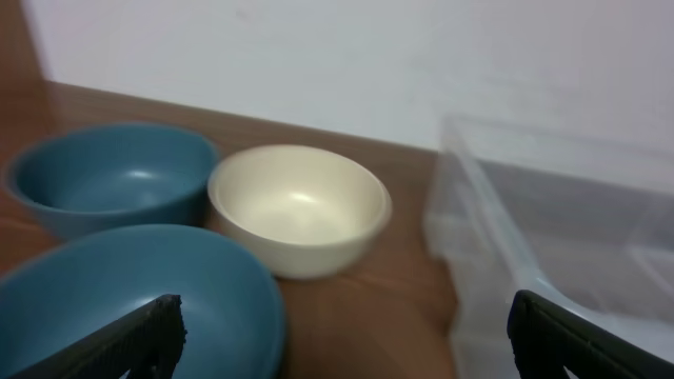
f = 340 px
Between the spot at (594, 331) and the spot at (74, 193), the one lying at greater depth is the spot at (74, 193).
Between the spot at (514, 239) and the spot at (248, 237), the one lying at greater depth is the spot at (248, 237).
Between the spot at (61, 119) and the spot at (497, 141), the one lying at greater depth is the spot at (61, 119).
